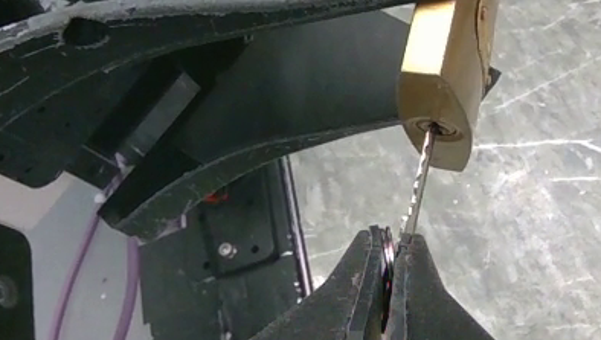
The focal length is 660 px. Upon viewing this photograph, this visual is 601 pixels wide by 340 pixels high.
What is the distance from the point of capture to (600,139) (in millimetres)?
446

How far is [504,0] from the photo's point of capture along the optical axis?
527 mm

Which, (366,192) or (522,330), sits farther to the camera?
(366,192)

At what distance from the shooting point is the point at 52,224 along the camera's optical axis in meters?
0.603

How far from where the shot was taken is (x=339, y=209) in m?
0.506

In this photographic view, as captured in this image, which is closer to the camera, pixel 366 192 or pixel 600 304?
pixel 600 304

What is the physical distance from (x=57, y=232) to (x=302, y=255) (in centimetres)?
22.5

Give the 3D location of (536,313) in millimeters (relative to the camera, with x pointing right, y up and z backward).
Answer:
(154, -94, -416)

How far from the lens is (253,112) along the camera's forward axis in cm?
20.5

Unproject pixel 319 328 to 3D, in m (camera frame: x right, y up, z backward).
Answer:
(0.003, -0.021, -0.090)

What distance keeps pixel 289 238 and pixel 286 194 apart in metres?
0.037

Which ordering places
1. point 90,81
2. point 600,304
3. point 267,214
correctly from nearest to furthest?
point 90,81
point 600,304
point 267,214

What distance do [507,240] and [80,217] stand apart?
1.172 ft

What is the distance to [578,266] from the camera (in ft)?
1.367

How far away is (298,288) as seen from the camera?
49.0 cm

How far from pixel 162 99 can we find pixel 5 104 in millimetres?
63

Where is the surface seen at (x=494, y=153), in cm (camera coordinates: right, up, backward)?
(14.4, 1.2, -47.4)

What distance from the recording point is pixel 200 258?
0.527 m

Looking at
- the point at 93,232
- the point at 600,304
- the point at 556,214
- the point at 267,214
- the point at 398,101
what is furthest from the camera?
the point at 93,232

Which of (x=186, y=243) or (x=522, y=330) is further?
(x=186, y=243)

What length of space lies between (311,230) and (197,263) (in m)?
0.091

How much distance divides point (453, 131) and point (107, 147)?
0.364 feet

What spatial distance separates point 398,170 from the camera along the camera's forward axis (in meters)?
0.500
